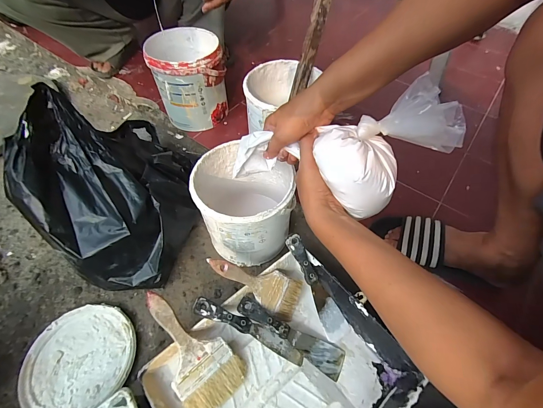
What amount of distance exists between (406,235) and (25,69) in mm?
1423

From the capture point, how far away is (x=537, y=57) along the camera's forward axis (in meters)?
0.26

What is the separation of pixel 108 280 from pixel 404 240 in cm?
57.0

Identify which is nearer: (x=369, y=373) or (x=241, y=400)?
(x=241, y=400)

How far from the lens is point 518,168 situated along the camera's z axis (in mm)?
329

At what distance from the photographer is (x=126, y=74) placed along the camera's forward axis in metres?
0.97

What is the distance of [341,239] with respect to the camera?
0.33 m

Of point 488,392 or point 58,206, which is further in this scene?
point 58,206

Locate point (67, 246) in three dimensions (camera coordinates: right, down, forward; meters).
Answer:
(-0.358, 0.075, 0.492)

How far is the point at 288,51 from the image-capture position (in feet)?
3.56

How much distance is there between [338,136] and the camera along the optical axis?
1.157 feet

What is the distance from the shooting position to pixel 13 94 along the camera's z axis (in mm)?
910

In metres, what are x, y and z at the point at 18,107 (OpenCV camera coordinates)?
(-0.790, -0.301, 0.876)

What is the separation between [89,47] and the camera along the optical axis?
2.957 ft

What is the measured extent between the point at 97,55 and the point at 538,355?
122.7cm

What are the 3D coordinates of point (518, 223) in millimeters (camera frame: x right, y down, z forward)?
(348, 27, 396)

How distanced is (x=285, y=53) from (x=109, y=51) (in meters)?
0.62

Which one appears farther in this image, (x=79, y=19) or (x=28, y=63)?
(x=28, y=63)

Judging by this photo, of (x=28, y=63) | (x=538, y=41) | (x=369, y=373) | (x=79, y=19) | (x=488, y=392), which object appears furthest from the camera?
(x=28, y=63)

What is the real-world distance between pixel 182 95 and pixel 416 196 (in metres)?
0.62

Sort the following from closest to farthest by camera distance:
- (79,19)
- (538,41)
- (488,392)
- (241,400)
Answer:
(488,392) → (538,41) → (241,400) → (79,19)

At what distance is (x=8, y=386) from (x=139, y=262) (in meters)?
0.28

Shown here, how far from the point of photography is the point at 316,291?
0.53 meters
